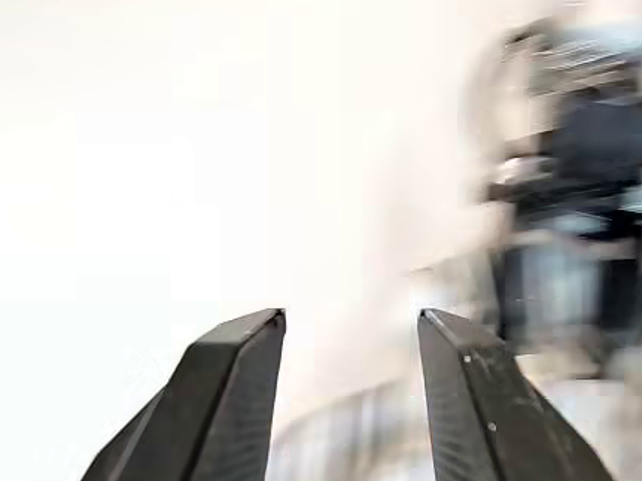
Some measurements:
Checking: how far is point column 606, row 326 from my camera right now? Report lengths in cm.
It's about 18 centimetres away.
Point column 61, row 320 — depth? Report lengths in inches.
I'd say 10 inches.
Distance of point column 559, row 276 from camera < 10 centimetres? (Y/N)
N
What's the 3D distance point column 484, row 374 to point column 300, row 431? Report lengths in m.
I'd say 0.14 metres.
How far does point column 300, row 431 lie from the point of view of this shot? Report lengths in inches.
That's 7 inches.
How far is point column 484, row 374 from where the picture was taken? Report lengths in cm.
Close to 6 centimetres.
